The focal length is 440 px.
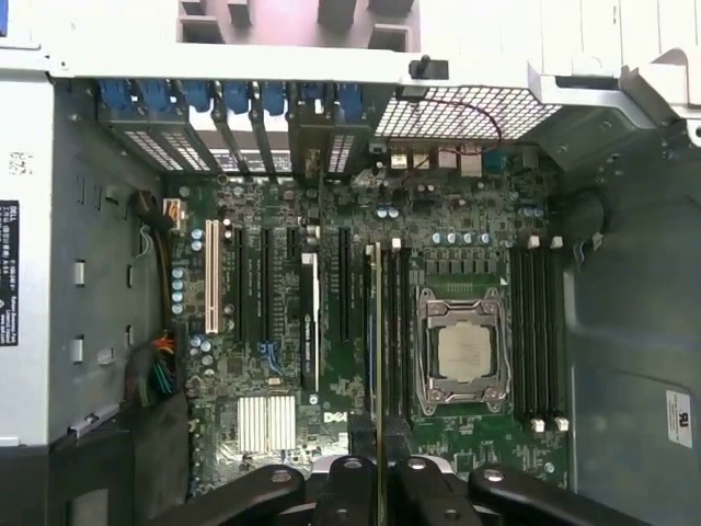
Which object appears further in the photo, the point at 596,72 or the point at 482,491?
the point at 596,72

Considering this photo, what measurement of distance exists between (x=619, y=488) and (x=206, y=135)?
0.372 metres

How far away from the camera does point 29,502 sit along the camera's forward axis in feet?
0.605

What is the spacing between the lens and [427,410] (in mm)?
351

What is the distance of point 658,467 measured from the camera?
0.272 m

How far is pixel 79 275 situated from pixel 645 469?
362 millimetres

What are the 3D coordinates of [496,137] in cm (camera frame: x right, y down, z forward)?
(11.1, -9.9, 32.3)

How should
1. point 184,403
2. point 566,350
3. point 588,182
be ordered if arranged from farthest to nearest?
point 566,350, point 588,182, point 184,403

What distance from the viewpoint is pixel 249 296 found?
1.125 feet

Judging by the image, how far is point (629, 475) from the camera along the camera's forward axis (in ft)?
0.979

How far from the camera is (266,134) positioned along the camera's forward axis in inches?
10.31

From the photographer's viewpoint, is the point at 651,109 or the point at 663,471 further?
the point at 663,471

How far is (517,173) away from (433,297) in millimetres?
127

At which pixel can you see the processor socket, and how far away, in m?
[460,350], 0.349 m

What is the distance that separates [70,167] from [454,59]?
0.638 feet

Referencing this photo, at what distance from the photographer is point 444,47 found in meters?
0.388

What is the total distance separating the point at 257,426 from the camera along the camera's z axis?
0.330m

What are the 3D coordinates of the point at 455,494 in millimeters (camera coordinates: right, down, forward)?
(25, 52, 99)
